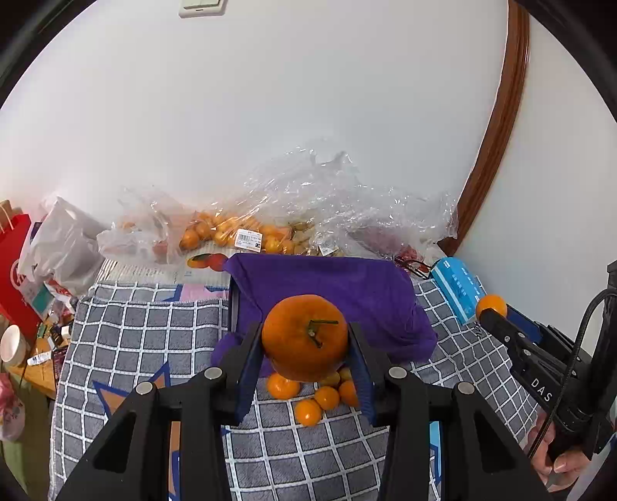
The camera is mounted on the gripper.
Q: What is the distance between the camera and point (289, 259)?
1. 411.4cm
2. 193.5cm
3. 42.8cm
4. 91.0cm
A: 3.
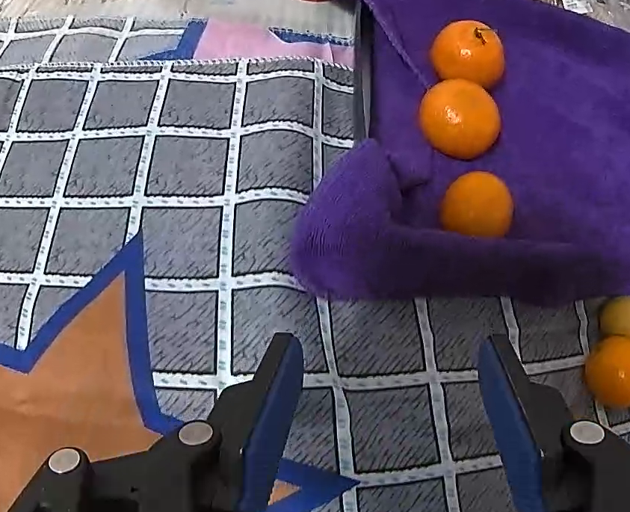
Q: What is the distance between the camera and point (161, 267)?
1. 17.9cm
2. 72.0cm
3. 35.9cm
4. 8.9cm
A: 1.
